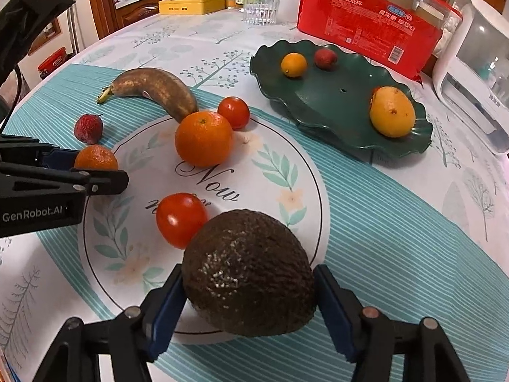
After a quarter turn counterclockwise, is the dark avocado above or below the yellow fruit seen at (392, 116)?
Below
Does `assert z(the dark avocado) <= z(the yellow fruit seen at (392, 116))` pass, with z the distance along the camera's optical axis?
Yes
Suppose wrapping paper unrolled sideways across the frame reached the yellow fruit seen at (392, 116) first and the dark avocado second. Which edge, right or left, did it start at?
Right
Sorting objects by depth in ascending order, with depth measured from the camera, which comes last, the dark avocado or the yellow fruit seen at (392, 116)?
The yellow fruit
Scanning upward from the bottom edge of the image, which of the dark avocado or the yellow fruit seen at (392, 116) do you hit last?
The yellow fruit
